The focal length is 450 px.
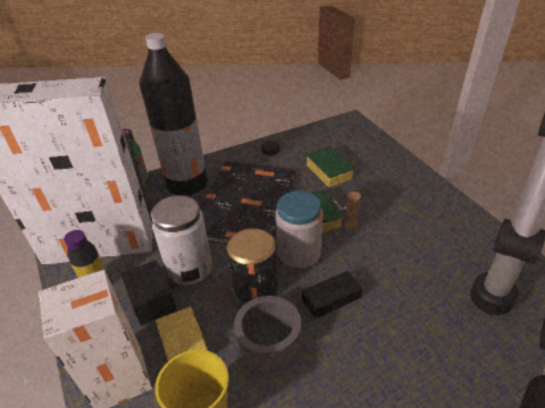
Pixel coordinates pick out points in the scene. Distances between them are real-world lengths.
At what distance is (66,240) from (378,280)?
0.50 metres

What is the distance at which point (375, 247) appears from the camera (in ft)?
2.71

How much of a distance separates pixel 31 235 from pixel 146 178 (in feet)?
0.85

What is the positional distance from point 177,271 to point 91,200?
0.18m

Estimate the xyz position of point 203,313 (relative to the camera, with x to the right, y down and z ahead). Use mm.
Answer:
(-111, 178, 732)

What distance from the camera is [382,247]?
823mm

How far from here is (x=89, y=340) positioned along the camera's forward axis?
1.731ft

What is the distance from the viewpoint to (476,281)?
711 millimetres

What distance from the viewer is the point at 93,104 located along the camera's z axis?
64.6 cm

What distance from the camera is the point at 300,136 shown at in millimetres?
1114

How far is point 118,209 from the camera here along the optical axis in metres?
0.77

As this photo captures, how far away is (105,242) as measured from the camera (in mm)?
812

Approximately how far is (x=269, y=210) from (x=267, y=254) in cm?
22.7

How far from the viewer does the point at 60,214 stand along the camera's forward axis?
761 millimetres

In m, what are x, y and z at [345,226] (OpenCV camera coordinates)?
(0.143, 0.044, 0.868)

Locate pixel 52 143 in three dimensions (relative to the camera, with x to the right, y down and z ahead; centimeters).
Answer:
(-31.2, -8.5, 67.7)

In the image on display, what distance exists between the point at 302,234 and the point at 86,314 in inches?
13.47
